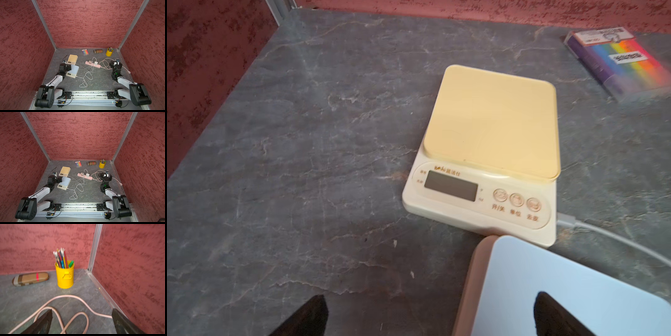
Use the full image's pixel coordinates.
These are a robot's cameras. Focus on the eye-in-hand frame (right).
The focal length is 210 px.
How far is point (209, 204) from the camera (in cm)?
20.0
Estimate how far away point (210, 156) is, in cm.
22.4
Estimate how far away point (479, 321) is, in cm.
13.4
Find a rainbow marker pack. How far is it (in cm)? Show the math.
Position in the image: (624, 64)
Endpoints: (581, 31), (658, 96)
Span in the image = sqrt((658 - 581)**2 + (96 - 31)**2) = 101 px
Physical span ~ 13.7 cm
Depth = focal length * physical span / span in the image = 210 * 13.7 / 101 = 28.5 cm
